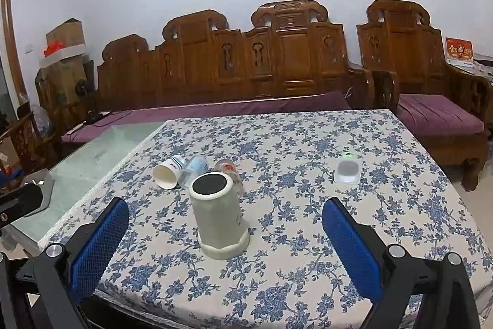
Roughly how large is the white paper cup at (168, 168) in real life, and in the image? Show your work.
Physical span ≈ 8.8 cm
Opposite edges: (161, 187), (173, 156)
Apparent span = √((173 - 161)² + (187 - 156)²) = 33 px
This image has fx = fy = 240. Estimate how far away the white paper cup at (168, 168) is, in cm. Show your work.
Distance = focal length · physical span / apparent span = 240 · 8.8 / 33 = 64.0 cm
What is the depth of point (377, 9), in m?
1.195
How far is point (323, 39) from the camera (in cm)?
138.8
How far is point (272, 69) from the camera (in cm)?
154.1
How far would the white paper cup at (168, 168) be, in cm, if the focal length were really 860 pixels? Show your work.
Distance = focal length · physical span / apparent span = 860 · 8.8 / 33 = 229.3 cm
